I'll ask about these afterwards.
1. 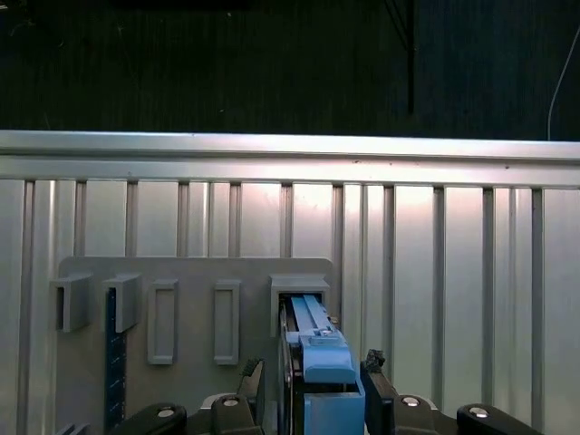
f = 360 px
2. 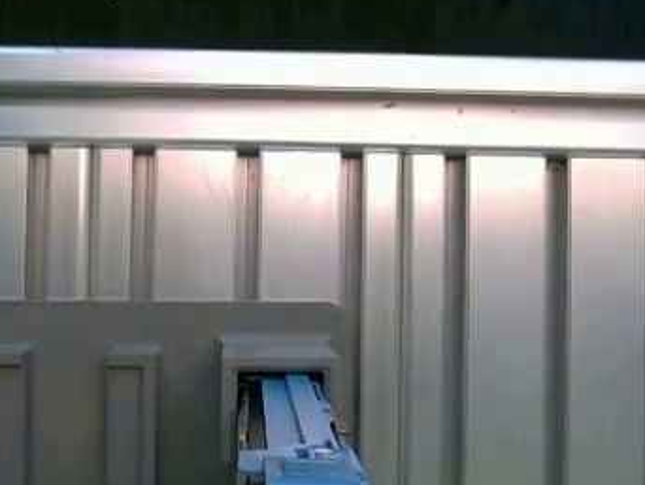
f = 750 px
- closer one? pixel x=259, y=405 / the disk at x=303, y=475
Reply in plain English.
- The disk at x=303, y=475 is in front.
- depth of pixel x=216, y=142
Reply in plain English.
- Somewhere near 28.1 centimeters.
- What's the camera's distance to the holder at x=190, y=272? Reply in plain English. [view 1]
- 26.5 centimeters or so.
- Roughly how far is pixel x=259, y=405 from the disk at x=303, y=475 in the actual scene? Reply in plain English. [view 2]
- That's roughly 8.5 centimeters.
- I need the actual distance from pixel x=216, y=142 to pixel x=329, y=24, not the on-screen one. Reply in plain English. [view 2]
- That's roughly 86.7 centimeters.
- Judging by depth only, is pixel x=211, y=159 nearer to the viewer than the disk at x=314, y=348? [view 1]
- no
